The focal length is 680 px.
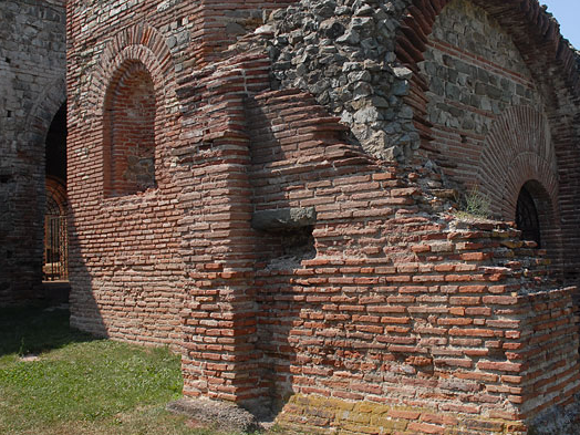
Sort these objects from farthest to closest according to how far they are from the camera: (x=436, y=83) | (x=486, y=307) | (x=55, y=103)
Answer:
(x=55, y=103) → (x=436, y=83) → (x=486, y=307)

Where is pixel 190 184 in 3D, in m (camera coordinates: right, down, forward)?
(-0.87, -0.30, 6.07)

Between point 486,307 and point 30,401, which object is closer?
point 486,307

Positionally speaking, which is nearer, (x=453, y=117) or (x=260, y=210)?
(x=260, y=210)

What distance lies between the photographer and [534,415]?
14.3ft

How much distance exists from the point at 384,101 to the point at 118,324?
5.26 meters

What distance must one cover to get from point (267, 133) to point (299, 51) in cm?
83

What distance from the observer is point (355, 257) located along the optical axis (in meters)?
5.10

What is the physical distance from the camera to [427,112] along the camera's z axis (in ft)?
21.5

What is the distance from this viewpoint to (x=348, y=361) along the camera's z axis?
16.8ft

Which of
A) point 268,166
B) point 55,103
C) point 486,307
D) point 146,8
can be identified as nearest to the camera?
point 486,307

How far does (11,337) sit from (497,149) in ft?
22.8

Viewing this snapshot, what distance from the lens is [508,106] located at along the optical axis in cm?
789

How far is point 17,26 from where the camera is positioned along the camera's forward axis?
41.9 feet

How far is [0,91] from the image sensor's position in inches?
496

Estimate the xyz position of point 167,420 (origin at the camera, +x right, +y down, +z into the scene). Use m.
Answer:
(-1.00, 1.67, 5.76)

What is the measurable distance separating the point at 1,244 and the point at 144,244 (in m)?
4.99

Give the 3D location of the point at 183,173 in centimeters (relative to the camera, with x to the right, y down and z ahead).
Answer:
(-96, -40, 621)

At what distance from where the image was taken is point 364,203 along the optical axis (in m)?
5.10

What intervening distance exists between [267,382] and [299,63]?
9.00 ft

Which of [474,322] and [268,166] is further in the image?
[268,166]

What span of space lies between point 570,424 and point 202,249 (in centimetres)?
323

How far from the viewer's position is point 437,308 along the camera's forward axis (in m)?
4.58
